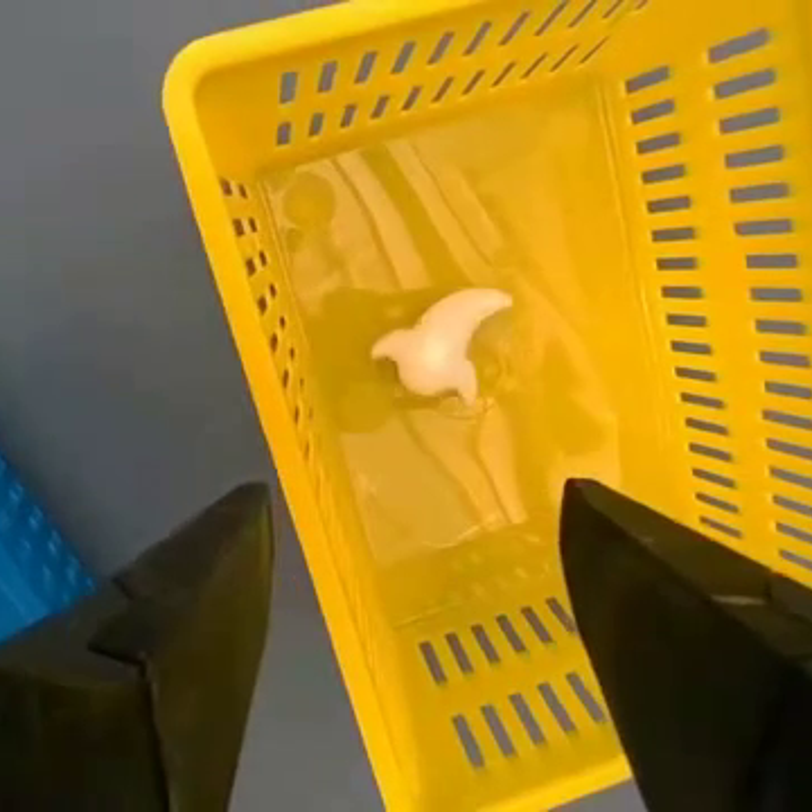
Want to know: the white trinket at (445, 346) or the yellow basket at (531, 319), nearer the gripper tips? Closest is the white trinket.
